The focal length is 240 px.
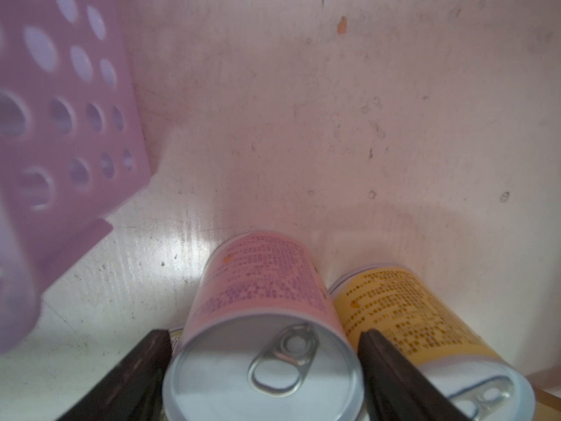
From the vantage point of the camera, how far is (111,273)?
0.136 m

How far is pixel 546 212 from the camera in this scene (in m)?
0.146

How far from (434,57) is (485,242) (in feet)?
0.348

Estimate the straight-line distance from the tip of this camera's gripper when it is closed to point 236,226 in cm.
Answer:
6.0

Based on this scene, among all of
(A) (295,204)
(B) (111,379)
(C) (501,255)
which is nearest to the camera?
(B) (111,379)

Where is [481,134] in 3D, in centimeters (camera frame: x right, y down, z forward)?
(10.5, -3.7, 12.8)

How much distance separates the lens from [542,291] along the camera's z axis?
165 mm

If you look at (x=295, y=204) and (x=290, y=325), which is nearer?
(x=290, y=325)

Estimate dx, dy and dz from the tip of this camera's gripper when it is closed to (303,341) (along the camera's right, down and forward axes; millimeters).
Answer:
(12, -7, -11)

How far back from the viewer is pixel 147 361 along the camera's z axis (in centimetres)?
7.7

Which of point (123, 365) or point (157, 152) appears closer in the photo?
point (123, 365)

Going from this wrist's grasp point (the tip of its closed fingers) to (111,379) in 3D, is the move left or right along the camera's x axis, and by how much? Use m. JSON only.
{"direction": "left", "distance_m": 0.046}

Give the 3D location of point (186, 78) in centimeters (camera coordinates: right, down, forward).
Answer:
(-4.4, -5.7, 10.8)

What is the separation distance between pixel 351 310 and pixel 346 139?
0.084 m

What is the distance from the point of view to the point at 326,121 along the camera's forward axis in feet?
0.392

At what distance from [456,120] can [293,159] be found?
0.086 metres

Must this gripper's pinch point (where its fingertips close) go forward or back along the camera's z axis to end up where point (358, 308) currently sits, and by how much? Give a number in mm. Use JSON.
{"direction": "forward", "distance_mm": 31}

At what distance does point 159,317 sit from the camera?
0.485 feet

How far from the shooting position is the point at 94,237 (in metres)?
0.069

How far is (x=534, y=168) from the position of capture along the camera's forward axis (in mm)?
137

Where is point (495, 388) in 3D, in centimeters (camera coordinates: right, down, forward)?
(8.9, 6.9, 10.2)

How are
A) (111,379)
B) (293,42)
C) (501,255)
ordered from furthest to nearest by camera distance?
1. (501,255)
2. (293,42)
3. (111,379)

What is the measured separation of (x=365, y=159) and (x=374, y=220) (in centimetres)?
3.5

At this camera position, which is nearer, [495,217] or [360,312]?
[360,312]

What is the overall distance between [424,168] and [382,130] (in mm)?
32

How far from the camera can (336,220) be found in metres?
0.137

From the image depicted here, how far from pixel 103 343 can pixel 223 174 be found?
136mm
